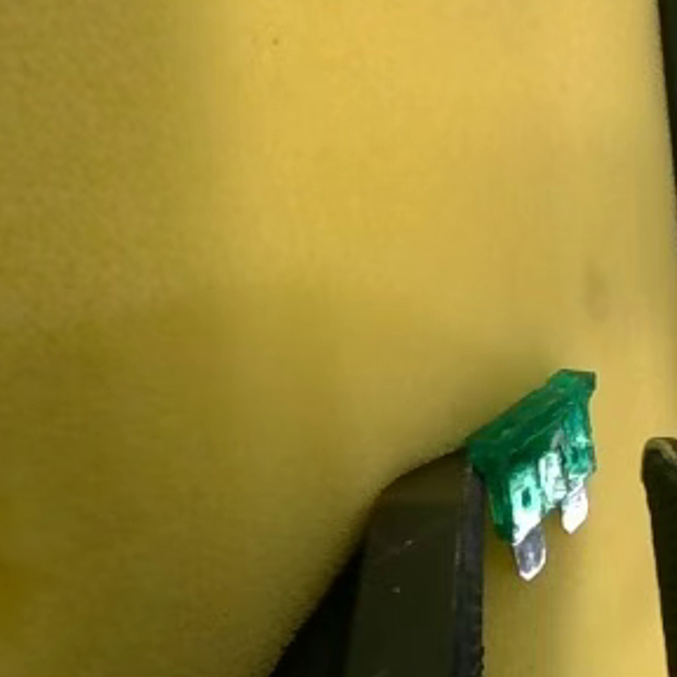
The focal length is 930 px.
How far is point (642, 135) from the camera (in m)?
0.17
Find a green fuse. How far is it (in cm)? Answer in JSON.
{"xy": [534, 454], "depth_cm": 9.6}
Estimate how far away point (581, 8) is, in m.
0.14
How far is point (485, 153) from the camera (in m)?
0.11
